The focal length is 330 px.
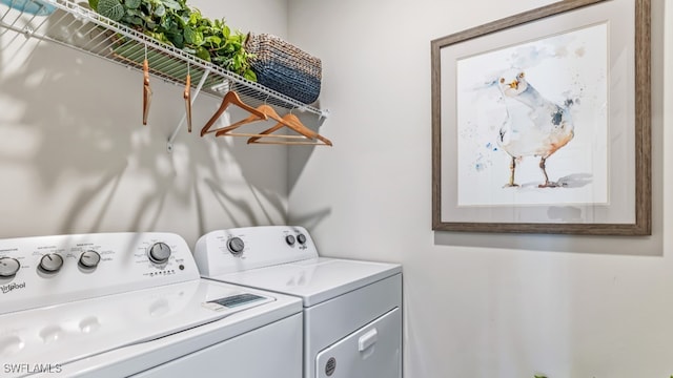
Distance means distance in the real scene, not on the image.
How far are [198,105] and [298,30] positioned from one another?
756 millimetres

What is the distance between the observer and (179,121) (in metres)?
1.34

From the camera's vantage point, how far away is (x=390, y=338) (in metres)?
1.33

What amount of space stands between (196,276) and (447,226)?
3.13 ft

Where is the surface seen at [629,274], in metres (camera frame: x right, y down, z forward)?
(0.90, 0.26, 1.03)

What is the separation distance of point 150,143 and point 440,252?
1.20 meters

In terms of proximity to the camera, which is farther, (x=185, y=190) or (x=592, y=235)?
(x=185, y=190)

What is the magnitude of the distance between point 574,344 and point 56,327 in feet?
4.75

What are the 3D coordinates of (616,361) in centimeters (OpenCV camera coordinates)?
(88, 54, 104)

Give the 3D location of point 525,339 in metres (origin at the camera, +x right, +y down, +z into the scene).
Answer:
(0.67, 0.53, 1.18)

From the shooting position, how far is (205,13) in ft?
4.65

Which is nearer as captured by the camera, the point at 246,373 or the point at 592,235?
the point at 246,373

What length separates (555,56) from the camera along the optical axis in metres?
1.14

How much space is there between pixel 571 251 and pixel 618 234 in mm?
138

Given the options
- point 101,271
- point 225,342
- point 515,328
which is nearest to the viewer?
point 225,342

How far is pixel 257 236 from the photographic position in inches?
56.3

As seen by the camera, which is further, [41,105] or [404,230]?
[404,230]

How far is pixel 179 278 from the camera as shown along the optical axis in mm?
1115

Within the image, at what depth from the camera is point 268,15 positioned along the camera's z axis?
68.9 inches

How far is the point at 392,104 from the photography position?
1483 millimetres

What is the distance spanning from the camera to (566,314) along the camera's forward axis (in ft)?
3.66

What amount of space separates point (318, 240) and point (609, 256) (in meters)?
1.16

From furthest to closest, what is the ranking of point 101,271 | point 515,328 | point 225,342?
point 515,328 > point 101,271 > point 225,342
